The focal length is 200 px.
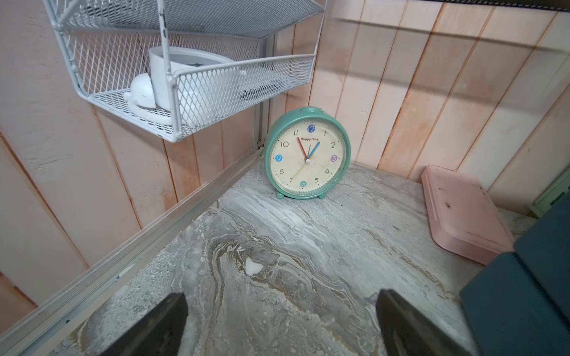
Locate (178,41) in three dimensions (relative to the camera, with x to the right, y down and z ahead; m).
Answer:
(-0.137, -0.164, 0.262)

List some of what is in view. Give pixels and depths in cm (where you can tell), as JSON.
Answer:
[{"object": "chest", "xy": [529, 305]}, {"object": "flat pink box", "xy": [460, 217], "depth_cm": 27.8}, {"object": "white wire shelf", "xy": [197, 80]}]

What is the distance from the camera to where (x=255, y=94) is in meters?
0.267

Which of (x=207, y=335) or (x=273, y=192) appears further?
(x=273, y=192)

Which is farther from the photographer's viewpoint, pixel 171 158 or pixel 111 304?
pixel 171 158

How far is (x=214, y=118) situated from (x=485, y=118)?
44.8cm

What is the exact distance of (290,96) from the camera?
47.9 cm

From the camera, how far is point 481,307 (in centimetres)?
18.5

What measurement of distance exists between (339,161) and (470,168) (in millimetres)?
290

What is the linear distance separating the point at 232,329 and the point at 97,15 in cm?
27.7

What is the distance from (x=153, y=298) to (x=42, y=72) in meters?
0.207

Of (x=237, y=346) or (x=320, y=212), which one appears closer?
(x=237, y=346)

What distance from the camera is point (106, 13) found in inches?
6.97

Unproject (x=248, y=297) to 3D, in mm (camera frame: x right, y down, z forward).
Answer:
(-36, 108, 194)

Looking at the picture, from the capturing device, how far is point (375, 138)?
0.441m

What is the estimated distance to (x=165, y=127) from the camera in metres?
0.164

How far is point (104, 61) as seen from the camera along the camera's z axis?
0.195 metres

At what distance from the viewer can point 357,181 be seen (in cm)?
37.9
